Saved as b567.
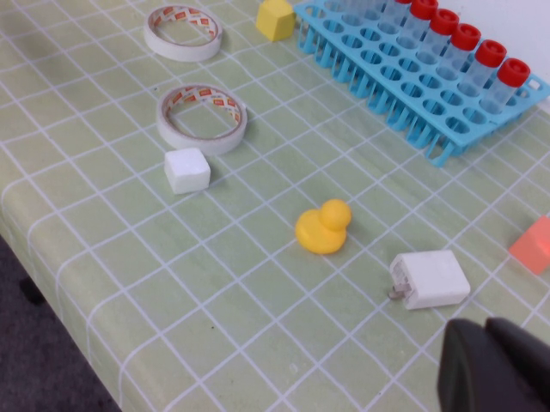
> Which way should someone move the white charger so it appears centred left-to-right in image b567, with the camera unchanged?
left
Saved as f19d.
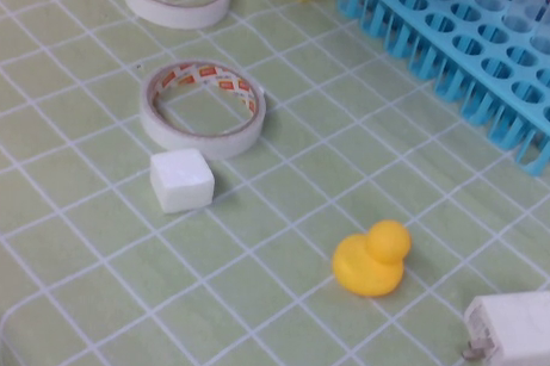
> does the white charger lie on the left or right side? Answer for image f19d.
right
